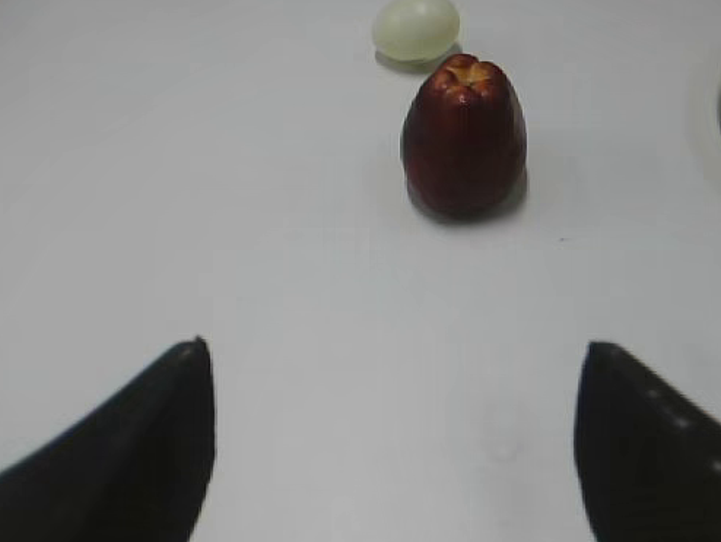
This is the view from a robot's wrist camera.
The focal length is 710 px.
Looking at the image, how far left or right of the fingertips is the dark maroon apple at (466, 127) (cm)? Use a full sentence.
Centering the tool tip on the dark maroon apple at (466, 127) calls for a sideways translation of 4.1 cm right.
how far forward along the approach axis is the dark maroon apple at (466, 127) relative to the finger tips
(Unit: cm) Use a full sentence.
To be level with the dark maroon apple at (466, 127), the gripper must still advance 26.1 cm.
